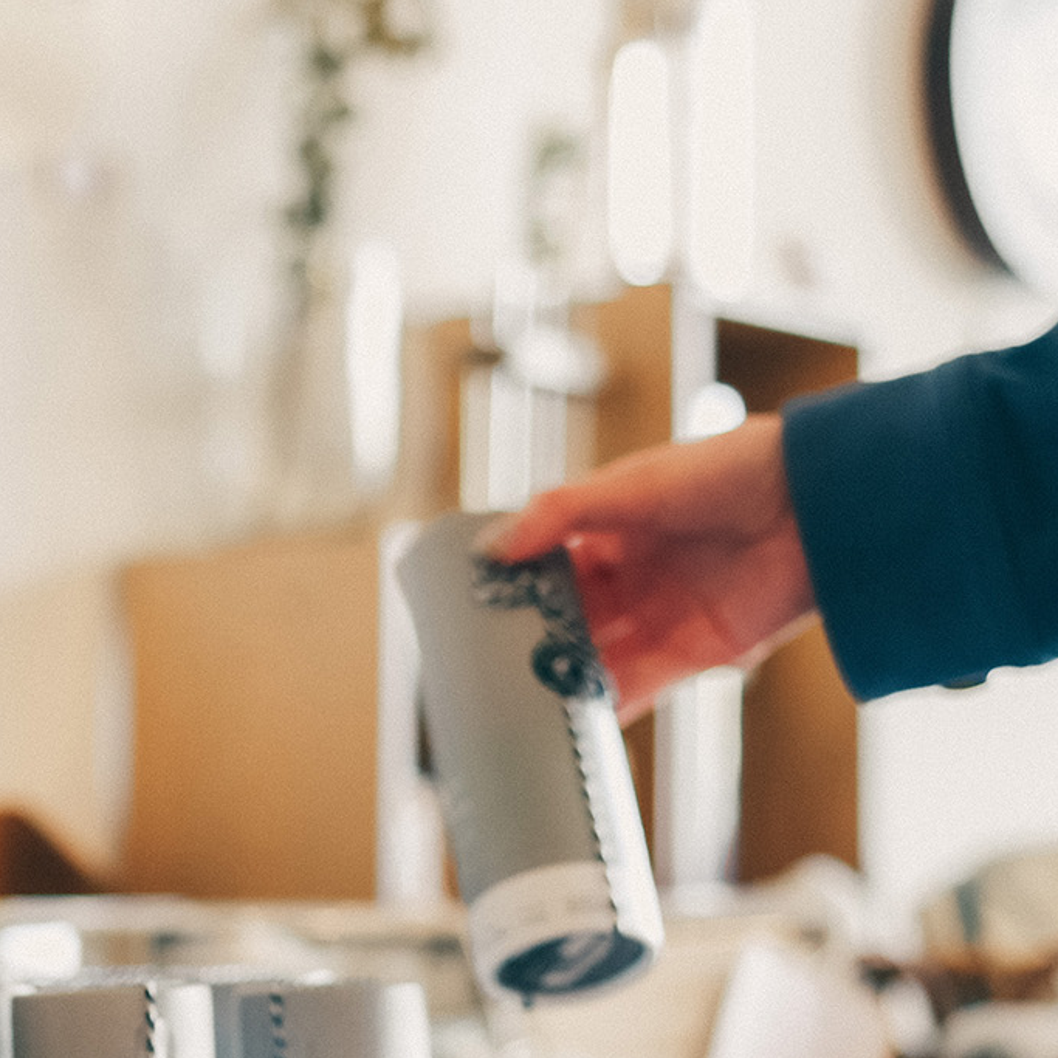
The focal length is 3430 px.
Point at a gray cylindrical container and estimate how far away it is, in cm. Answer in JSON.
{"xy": [529, 766], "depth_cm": 117.9}
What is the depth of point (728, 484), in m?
1.275
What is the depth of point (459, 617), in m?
1.217
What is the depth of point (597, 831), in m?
1.172
